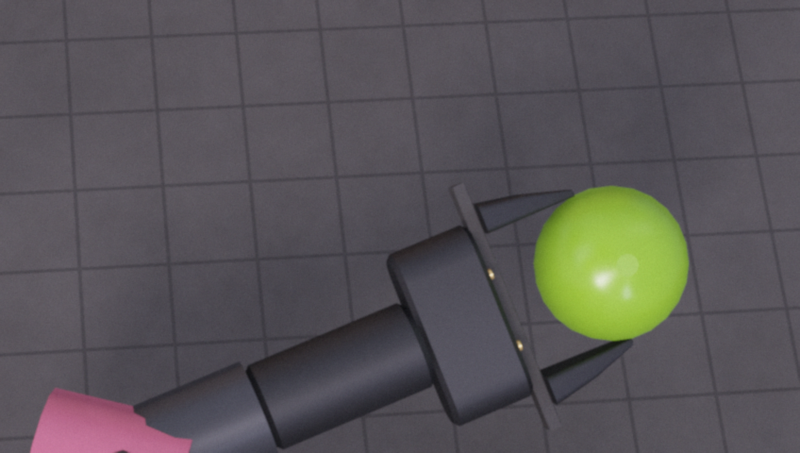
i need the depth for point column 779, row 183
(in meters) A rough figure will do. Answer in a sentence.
Its depth is about 1.3 meters.
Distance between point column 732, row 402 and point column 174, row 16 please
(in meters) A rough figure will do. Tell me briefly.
Around 0.4 meters, point to point.
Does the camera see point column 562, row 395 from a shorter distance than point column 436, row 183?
Yes.
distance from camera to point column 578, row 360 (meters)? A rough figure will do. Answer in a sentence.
It's about 1.1 meters away.
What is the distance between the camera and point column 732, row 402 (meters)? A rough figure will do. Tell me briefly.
Close to 1.3 meters.
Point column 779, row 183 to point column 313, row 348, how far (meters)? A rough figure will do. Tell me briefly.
Straight line: 0.3 meters.
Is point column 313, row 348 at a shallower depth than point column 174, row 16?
Yes.
